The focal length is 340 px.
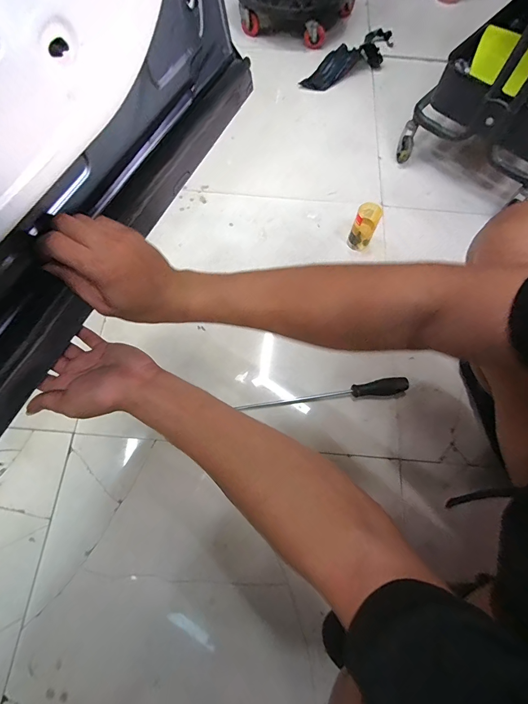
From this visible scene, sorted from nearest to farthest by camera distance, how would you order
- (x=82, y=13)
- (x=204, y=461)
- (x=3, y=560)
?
1. (x=82, y=13)
2. (x=204, y=461)
3. (x=3, y=560)

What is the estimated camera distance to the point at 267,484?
308mm

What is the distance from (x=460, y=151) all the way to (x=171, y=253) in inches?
31.88

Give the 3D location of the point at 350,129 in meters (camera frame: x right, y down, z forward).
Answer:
(0.239, -0.613, 0.945)

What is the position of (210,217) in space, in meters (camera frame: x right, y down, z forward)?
(-0.128, -0.322, 0.825)

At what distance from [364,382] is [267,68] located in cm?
98.0

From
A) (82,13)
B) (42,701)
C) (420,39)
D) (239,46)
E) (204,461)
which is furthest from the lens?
(420,39)

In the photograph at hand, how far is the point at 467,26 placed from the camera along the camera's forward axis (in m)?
1.26

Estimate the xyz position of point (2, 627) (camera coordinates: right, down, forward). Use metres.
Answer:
(-0.399, 0.420, 0.522)

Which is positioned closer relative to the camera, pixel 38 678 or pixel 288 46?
pixel 38 678

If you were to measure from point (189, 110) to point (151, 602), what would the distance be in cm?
72.8

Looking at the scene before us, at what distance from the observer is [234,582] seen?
1.852ft

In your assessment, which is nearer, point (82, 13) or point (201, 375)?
point (82, 13)

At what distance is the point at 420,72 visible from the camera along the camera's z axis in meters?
1.03

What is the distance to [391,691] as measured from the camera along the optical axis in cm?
20.7

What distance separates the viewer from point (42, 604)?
533mm

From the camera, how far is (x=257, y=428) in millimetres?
339

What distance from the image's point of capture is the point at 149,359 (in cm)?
37.6

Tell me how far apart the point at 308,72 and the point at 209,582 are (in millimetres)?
1313

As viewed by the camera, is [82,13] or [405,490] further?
[405,490]

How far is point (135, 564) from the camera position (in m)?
0.57

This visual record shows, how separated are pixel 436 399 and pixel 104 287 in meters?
0.61

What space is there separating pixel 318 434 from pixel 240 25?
1249 mm
